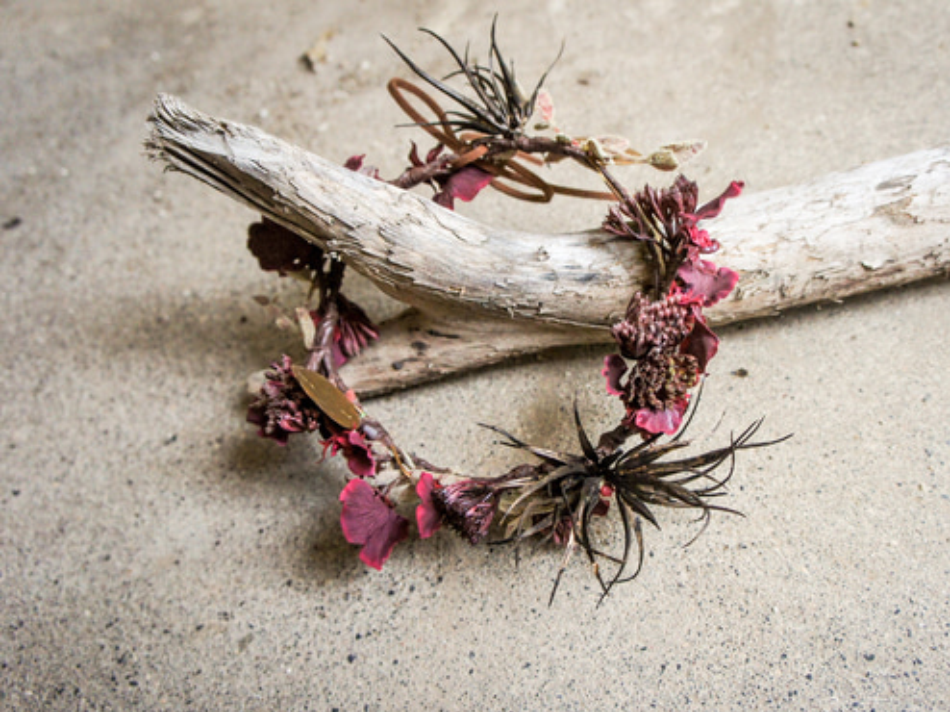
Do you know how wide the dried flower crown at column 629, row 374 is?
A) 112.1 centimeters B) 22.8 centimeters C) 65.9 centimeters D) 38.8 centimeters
B
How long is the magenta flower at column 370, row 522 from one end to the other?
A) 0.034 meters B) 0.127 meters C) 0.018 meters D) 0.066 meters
A
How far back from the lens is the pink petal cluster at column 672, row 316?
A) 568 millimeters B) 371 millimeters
B
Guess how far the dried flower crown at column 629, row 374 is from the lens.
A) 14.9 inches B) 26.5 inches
A
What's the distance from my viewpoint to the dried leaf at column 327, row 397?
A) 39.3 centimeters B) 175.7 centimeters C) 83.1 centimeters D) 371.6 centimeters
A
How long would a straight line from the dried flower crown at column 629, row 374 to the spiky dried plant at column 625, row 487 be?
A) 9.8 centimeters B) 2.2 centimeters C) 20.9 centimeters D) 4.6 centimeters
D
